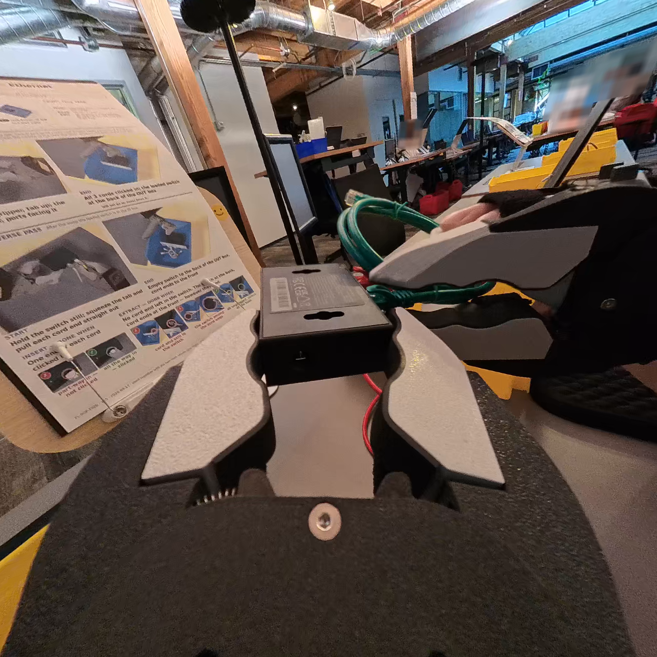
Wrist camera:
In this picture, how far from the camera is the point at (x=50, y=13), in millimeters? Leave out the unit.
2254

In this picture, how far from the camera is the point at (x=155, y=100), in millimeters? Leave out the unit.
3751

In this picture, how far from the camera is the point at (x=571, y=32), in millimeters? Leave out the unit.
4816

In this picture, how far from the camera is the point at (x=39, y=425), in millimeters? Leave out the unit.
269

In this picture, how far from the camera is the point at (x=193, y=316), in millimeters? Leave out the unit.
374

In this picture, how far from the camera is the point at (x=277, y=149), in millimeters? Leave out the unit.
895

